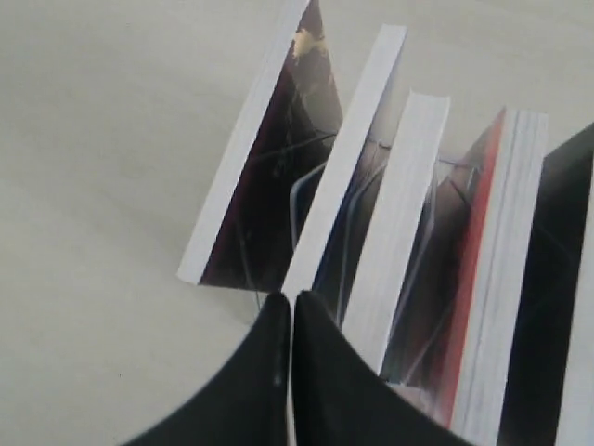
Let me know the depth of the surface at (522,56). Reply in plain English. Looks like 41.0 centimeters.
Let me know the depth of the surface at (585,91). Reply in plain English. Looks like 39.3 centimeters.
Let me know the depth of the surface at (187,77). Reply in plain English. Looks like 46.0 centimeters.
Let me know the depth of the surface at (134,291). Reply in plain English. Looks like 41.7 centimeters.
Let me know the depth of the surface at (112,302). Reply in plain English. Looks like 41.8 centimeters.
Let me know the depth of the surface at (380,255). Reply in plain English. Looks like 16.4 centimeters.
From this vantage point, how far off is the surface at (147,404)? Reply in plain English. About 39.2 centimeters.
